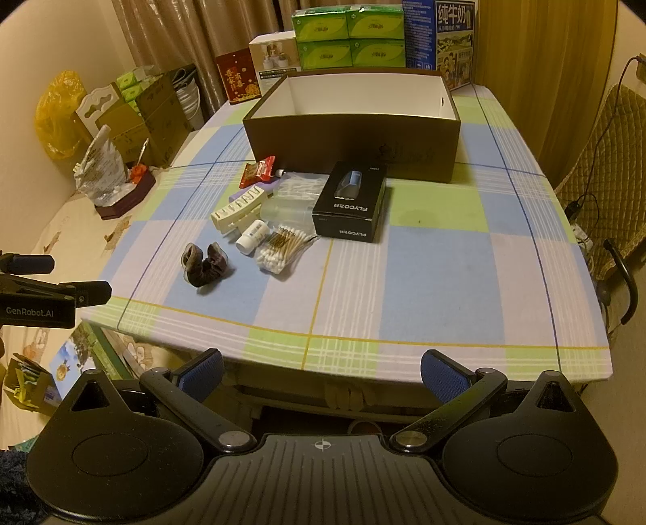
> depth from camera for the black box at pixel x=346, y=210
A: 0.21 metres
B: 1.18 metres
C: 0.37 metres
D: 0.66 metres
C
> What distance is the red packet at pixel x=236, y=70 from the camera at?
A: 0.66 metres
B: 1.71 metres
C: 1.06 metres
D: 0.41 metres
A
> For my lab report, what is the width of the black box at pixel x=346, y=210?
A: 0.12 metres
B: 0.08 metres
B
